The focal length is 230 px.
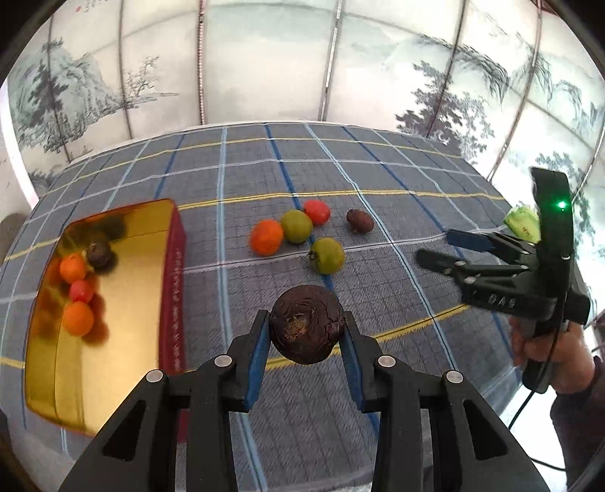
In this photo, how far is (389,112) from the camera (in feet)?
2.625

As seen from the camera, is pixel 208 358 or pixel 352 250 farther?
pixel 352 250

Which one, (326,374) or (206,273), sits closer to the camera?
(326,374)

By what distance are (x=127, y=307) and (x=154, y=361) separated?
0.067 m

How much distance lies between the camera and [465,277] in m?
0.149

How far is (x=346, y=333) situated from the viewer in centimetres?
9.5

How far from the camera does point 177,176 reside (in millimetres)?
327

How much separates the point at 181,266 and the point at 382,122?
97.5 cm

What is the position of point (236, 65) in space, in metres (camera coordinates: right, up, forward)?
(-0.243, 0.696, 0.608)

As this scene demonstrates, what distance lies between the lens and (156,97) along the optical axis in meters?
0.667

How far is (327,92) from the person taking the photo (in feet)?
2.496

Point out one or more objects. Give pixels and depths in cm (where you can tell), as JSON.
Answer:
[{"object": "green packet", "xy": [524, 223]}, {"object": "gold tin", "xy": [125, 265], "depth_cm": 20.8}, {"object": "dark brown round fruit", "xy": [307, 333], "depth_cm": 9.4}, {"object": "orange fruit", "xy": [266, 237], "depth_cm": 22.0}]

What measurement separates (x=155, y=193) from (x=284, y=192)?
0.201m

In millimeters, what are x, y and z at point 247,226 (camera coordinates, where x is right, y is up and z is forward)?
(-66, 35, 266)

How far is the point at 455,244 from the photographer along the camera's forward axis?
0.767ft

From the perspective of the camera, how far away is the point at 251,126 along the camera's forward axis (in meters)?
0.496

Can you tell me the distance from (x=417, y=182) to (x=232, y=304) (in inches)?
15.58

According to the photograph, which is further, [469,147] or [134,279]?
[469,147]
